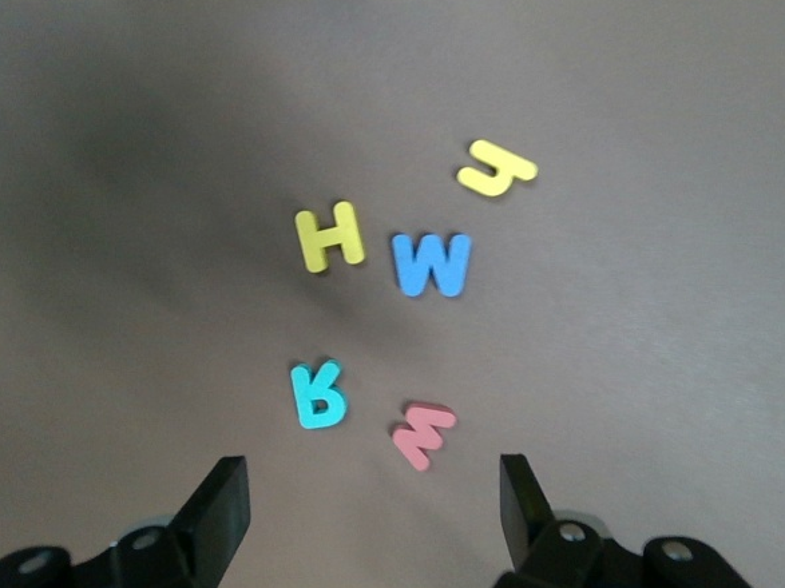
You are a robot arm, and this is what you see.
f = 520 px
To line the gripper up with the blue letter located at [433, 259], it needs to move 2.5cm to the right.
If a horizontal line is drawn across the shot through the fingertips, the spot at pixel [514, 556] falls below it.
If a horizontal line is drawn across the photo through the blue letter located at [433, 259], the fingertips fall below it.
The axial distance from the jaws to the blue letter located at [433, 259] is 10.3cm.
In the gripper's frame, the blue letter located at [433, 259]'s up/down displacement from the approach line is 5.9cm up.
